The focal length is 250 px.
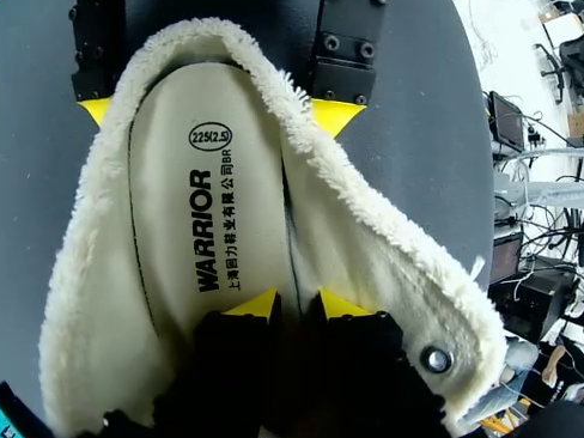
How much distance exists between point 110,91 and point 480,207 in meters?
0.228

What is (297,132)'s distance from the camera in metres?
0.073

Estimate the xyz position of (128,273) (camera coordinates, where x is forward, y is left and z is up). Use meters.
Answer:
(0.075, 0.058, -0.020)

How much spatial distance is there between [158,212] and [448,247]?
6.60 inches

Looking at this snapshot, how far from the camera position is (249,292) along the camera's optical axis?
10.0 centimetres

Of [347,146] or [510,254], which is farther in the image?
[510,254]

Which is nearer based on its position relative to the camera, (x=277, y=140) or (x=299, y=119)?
(x=299, y=119)

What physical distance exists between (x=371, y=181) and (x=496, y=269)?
3.094 feet

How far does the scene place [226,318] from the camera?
0.077 metres

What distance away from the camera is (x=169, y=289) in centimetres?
9.1

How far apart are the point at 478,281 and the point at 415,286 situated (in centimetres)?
14.9

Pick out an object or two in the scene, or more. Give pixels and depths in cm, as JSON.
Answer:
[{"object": "insole", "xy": [210, 219], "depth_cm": 9.4}]

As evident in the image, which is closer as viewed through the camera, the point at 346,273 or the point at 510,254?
the point at 346,273

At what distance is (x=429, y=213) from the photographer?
139mm

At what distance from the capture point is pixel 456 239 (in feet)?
0.481

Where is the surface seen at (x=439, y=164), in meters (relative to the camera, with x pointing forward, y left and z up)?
(0.137, -0.093, 0.033)

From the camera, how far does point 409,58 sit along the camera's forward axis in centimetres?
12.5

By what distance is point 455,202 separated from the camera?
0.468 ft
